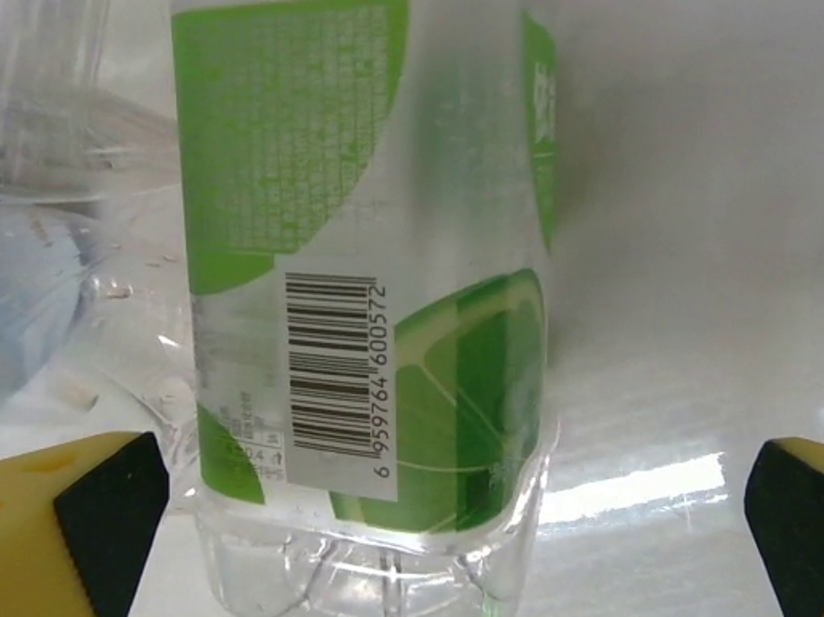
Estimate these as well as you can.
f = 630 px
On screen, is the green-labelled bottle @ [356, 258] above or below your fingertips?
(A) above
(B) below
A
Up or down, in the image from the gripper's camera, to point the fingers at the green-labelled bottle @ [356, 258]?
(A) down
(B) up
B
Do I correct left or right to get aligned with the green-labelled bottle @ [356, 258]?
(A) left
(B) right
A
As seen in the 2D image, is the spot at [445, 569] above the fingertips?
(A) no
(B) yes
A
